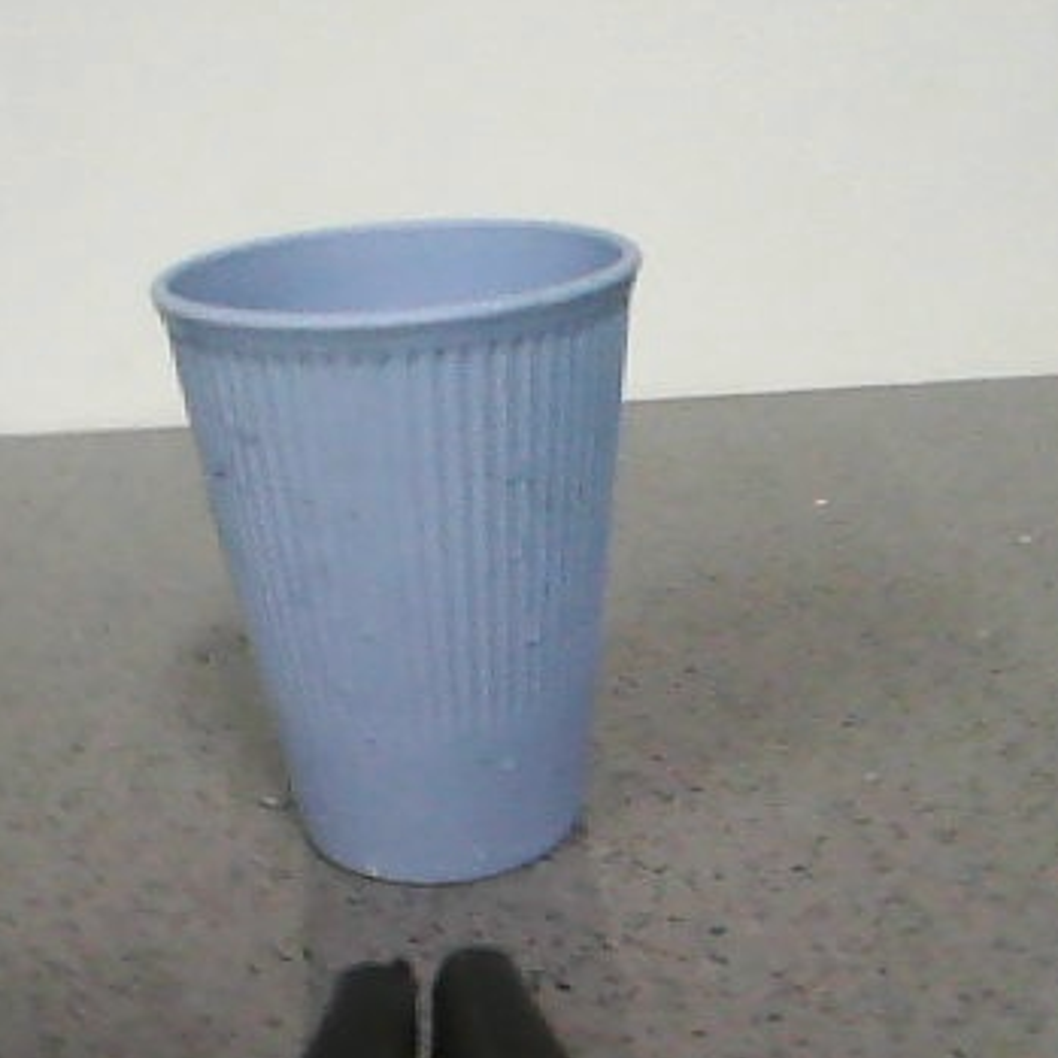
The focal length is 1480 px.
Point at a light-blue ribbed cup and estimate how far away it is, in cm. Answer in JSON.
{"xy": [401, 389], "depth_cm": 22.0}
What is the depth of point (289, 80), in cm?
51.8
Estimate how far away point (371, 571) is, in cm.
23.6
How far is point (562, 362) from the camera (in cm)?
22.7
